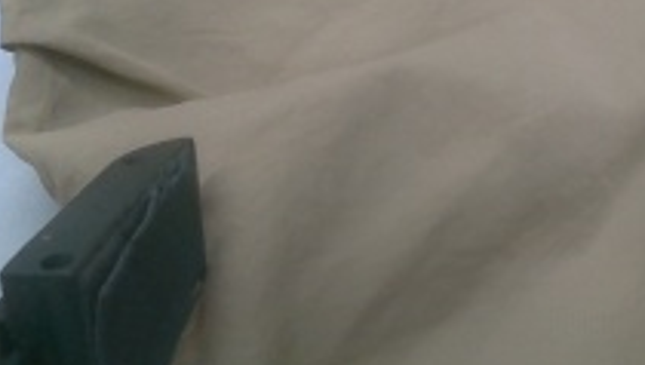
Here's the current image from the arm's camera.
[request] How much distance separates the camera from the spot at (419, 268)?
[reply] Approximately 14.4 centimetres.
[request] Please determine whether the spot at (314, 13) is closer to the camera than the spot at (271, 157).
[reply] No.
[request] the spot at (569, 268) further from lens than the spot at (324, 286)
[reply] Yes.
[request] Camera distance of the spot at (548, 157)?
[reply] Approximately 16.3 centimetres.
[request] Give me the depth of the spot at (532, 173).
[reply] Somewhere near 16.2 centimetres.
